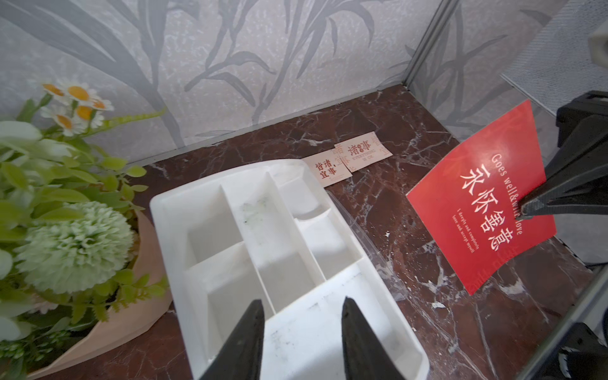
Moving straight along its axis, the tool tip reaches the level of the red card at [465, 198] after 82 mm.
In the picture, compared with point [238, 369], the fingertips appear higher.
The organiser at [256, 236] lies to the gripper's left.
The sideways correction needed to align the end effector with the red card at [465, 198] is 126 mm to the right.
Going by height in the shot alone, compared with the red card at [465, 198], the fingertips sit lower.
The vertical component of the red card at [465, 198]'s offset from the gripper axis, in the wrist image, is 7 mm up.
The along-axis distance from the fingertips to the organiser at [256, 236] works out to 133 mm.
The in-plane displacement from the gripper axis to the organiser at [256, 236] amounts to 53 mm to the left and 68 mm down.
